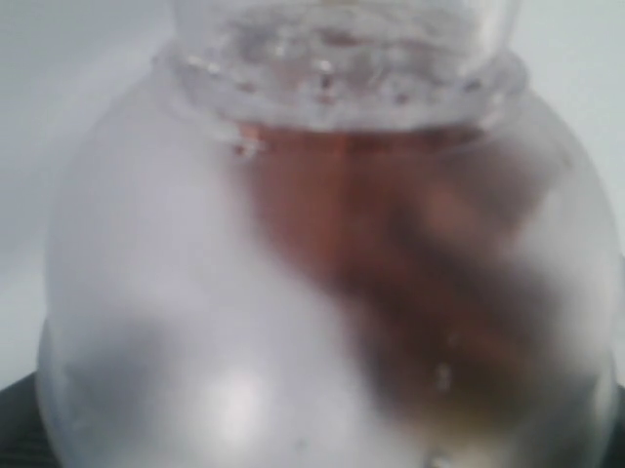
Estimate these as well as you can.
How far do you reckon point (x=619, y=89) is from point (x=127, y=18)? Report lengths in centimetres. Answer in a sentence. Going straight from point (x=619, y=89) to point (x=127, y=18) covers 33.5 cm.
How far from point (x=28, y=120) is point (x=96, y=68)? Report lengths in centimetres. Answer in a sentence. Taking depth into account, point (x=96, y=68) and point (x=28, y=120) are 5.3 cm apart.
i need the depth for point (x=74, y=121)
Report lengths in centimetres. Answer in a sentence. From where the picture was taken, point (x=74, y=121) is about 31.7 cm away.
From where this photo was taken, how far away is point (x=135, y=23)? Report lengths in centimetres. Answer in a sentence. Point (x=135, y=23) appears at a camera distance of 31.8 cm.
